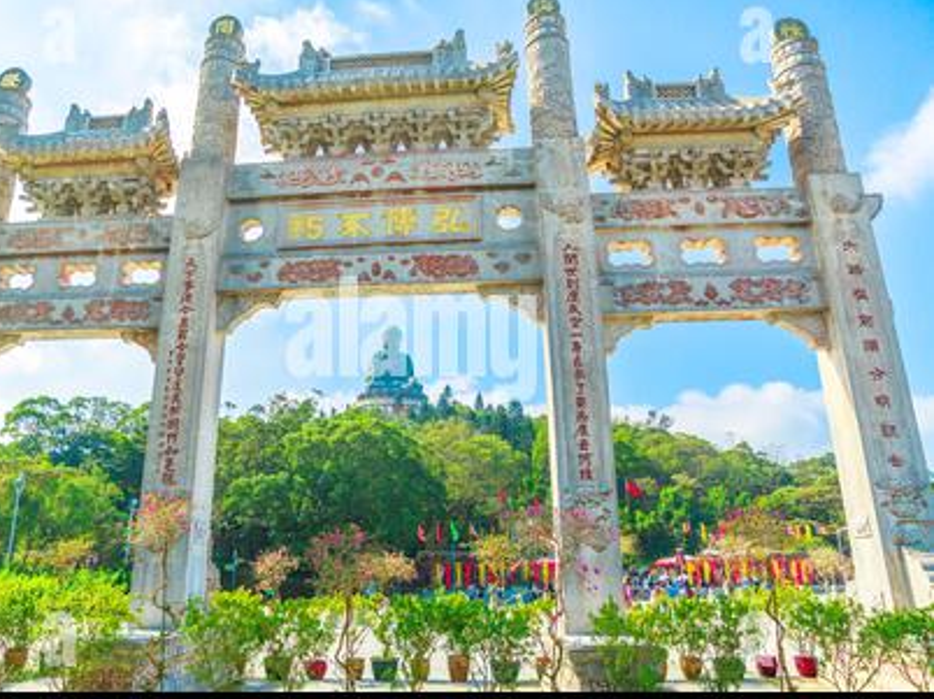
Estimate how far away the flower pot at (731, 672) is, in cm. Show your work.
Edges: (730, 654), (730, 689)
True span ≈ 33.9 cm
Span in the image = 689 - 654 = 35 px
Focal length ≈ 710 px
Depth = focal length * true span / span in the image = 710 * 33.9 / 35 = 687.7 cm
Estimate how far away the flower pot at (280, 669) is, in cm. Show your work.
Edges: (263, 662), (292, 662)
True span ≈ 28.0 cm
Span in the image = 292 - 263 = 29 px
Depth = focal length * true span / span in the image = 710 * 28.0 / 29 = 685.5 cm
